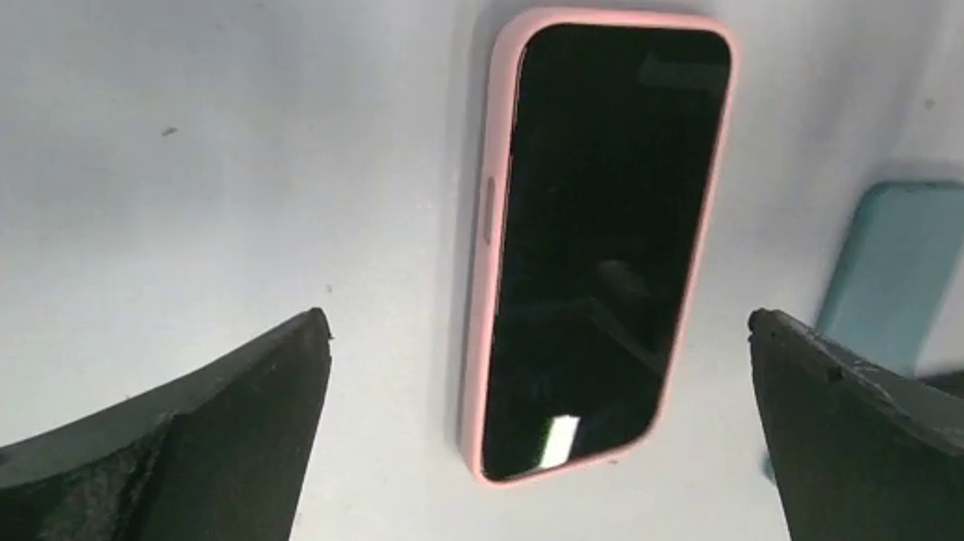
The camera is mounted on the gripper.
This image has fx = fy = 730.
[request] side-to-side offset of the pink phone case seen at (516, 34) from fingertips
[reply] Roughly 0.5 centimeters left for the pink phone case seen at (516, 34).
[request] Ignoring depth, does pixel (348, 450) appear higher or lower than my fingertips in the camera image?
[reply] In the camera image, pixel (348, 450) appears lower than the fingertips.
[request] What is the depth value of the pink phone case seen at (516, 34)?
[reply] About 17.9 centimeters from the camera.
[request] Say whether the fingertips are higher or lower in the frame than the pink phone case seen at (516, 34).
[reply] In the frame, the fingertips appear lower than the pink phone case seen at (516, 34).
